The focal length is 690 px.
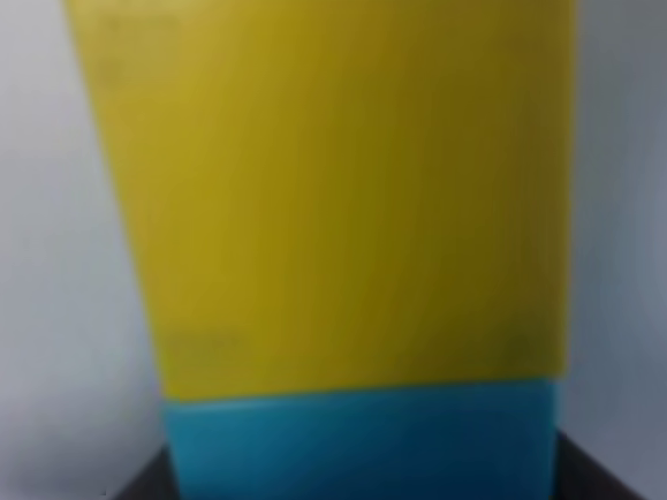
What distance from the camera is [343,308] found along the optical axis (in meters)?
0.077

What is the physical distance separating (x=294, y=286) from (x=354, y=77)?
2.3 cm

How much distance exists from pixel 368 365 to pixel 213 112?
0.108 feet

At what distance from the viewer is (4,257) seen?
0.104 meters

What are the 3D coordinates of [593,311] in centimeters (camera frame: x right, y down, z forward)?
(4.2, 1.0, 11.3)

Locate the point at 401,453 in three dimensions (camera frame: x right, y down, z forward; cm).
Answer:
(0.8, 2.4, 8.3)

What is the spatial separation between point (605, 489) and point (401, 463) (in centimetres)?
2.4

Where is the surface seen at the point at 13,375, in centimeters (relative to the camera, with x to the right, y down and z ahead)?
(-5.1, 2.0, 11.1)

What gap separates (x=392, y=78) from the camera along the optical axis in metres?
0.070

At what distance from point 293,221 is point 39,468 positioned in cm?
5.1

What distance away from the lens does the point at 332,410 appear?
3.18 inches

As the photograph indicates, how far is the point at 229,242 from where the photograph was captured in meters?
0.074

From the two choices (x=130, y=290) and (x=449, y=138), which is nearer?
(x=449, y=138)

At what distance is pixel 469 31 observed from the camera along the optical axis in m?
0.069

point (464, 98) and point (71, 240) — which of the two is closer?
point (464, 98)

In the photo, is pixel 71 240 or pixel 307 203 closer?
pixel 307 203

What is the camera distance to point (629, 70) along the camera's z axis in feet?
0.327

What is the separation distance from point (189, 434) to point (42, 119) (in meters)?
0.049

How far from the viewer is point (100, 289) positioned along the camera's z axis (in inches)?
4.20

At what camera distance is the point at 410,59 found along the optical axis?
0.069 metres
